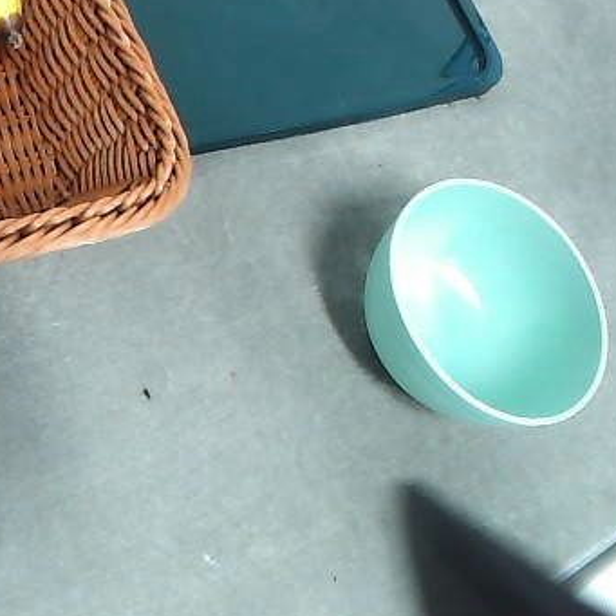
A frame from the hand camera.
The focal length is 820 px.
If the robot picked up the empty teal bowl @ column 486, row 300, would it need to carry it left or right to reach the dark tray @ column 288, row 22?
left
Down or up in the picture: which way must the dark tray @ column 288, row 22 go to end up at the empty teal bowl @ column 486, row 300?
down
